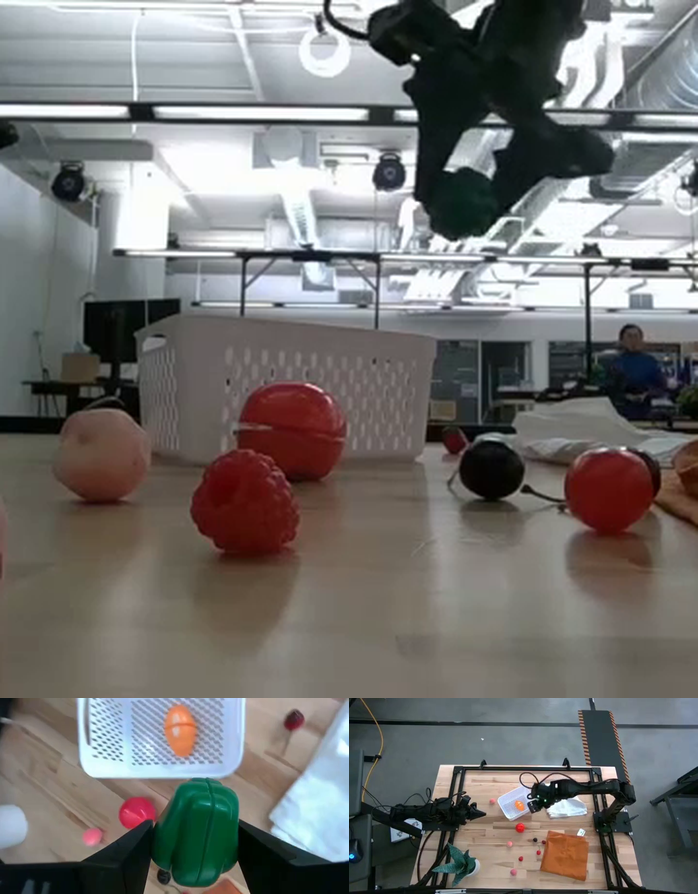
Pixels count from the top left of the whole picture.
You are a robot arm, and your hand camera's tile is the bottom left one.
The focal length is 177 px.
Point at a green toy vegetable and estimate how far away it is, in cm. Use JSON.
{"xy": [196, 831], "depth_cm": 8.0}
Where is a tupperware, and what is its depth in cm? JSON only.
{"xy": [159, 768], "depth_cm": 28.2}
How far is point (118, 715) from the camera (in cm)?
27.9
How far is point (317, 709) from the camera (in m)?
0.217
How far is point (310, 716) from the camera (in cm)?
21.9
